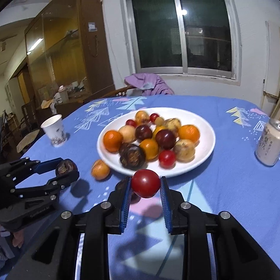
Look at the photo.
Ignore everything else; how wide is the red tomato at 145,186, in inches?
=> I'd put it at 1.1 in.
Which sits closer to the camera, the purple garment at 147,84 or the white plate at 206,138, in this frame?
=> The white plate.
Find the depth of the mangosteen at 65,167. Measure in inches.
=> 7.1 in, roughly.
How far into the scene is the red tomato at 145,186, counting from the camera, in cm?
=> Around 11.5 cm.
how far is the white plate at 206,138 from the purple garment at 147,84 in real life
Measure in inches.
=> It's about 36.3 in.
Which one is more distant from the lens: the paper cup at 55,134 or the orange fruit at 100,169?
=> The paper cup is the more distant one.
